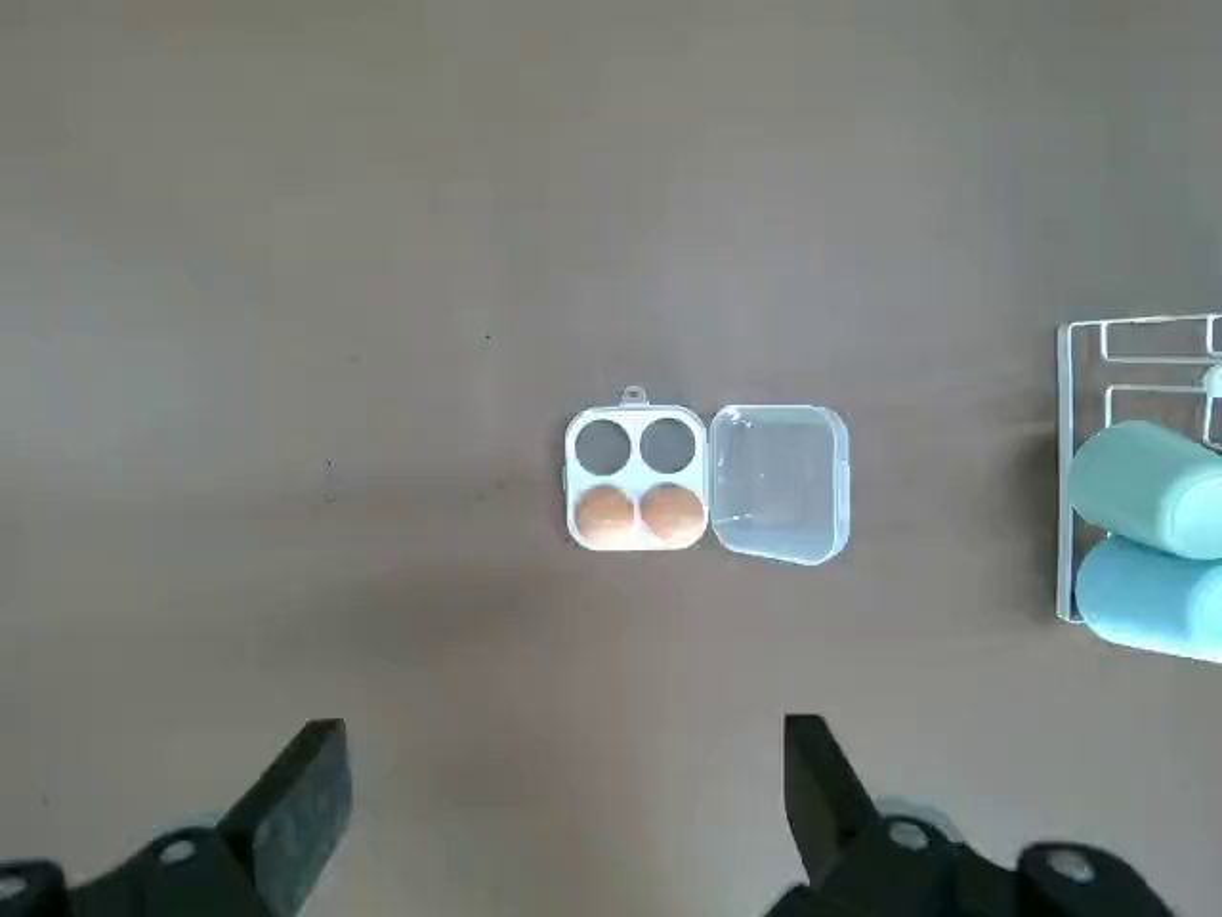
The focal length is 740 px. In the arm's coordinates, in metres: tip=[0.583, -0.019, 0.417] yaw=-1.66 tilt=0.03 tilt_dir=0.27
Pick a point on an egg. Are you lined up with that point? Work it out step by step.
Egg: at (673, 511)
Going straight down, the gripper lands at: (609, 494)
Error right in the image: about 0.044 m
Error up in the image: about -0.012 m
Image right, in the arm's axes = (cos(yaw), sin(yaw)) = (cos(-1.66), sin(-1.66)) = (-0.089, -0.996)
Image up, in the arm's axes = (-sin(yaw), cos(yaw)) = (0.996, -0.089)
Move = error right * image right + error up * image up = 0.044 * (-0.089, -0.996) + (-0.012) * (0.996, -0.089) = (-0.016, -0.043) m
Target = tip + move = (0.583, -0.019) + (-0.016, -0.043) = (0.567, -0.062) m
Distance to move = sqrt((-0.016)^2 + (-0.043)^2) = 0.046 m
Lined up (within 0.02 m)? 0.046 >= 0.02, so no
